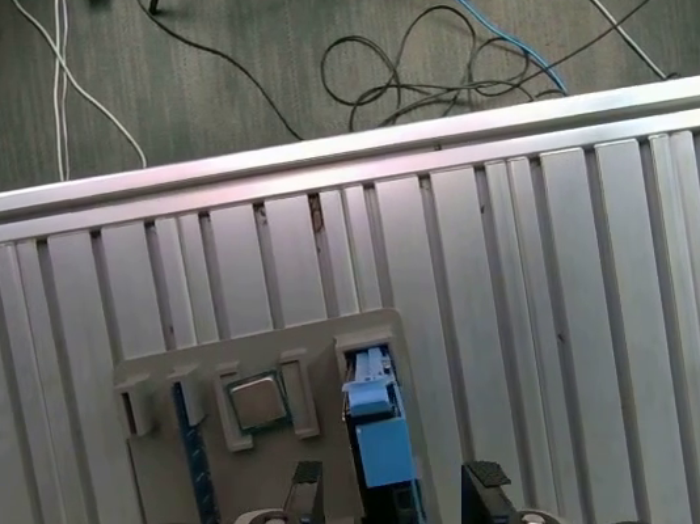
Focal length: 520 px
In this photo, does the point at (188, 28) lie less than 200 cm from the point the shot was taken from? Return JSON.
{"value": true}
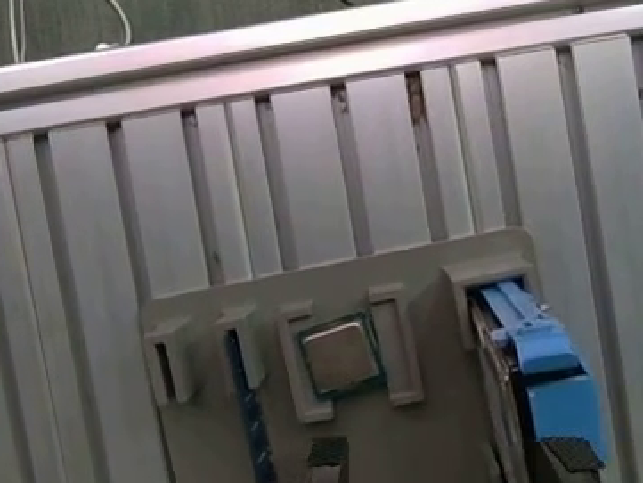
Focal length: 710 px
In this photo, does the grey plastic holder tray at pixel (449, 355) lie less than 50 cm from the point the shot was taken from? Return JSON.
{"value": true}
